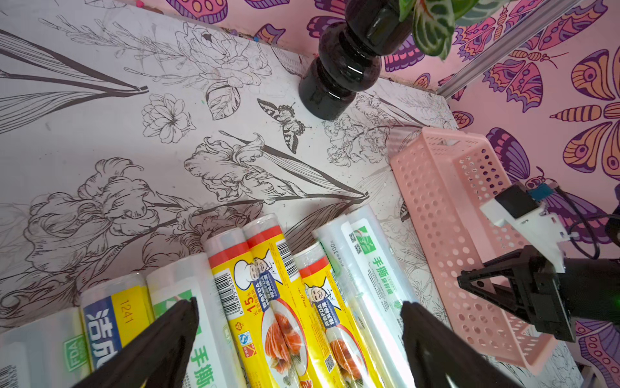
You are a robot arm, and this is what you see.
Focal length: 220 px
the pink basket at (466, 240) forward distance from tips along the gripper's pointing direction (mm):
188
wrist image vertical delta from the gripper's centerline to the roll at (44, 352) (mm; use signs: + is down):
+53
side offset from the fingertips to the roll at (44, 352) (mm; use signs: + is right):
-154
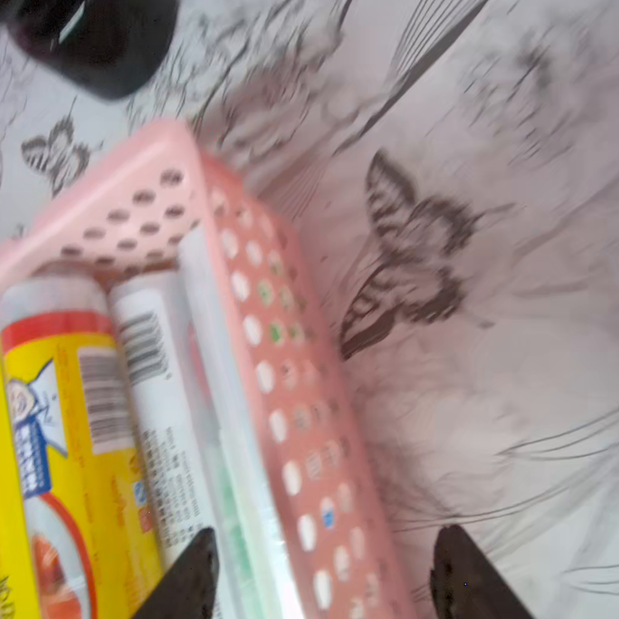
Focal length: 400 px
the pink basket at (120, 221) forward distance from tips along the gripper's pointing direction (mm):
104
wrist image vertical delta from the gripper's centerline to the pink basket (mm; use signs: + is down):
-48
side offset from the fingertips to the pink basket (mm; use signs: + is right):
-88
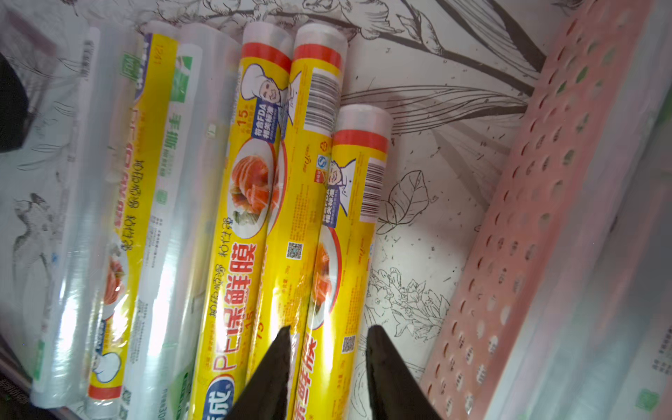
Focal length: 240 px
the roll at (362, 133) forward distance from tips along the gripper's pointing direction (mm):
94
wrist image vertical delta from the gripper's centerline to the roll at (362, 133) (mm; use signs: + is down):
-59
side offset from the fingertips to the roll at (362, 133) (mm; positive means right):
+20
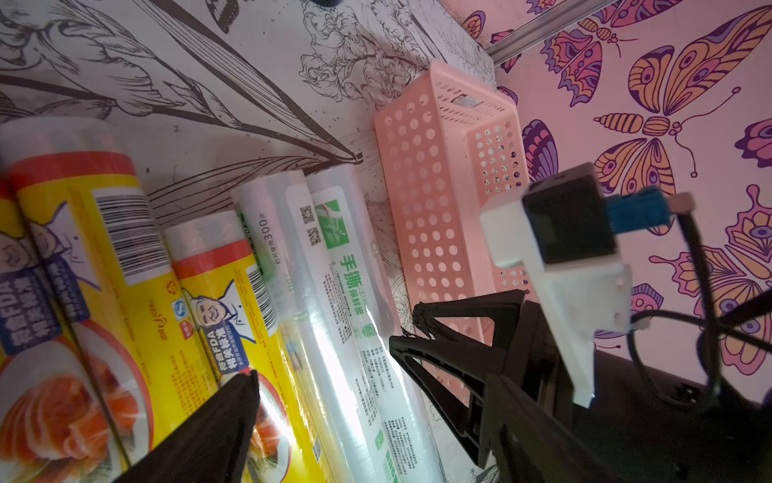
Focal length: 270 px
the roll at (274, 203) forward distance from tips along the gripper's pointing direction (mm):
89
wrist image vertical delta from the gripper's centerline to the roll at (274, 203) (mm; count down as positive):
-32
side offset from the fingertips to the roll at (274, 203) (mm; positive means right):
-58
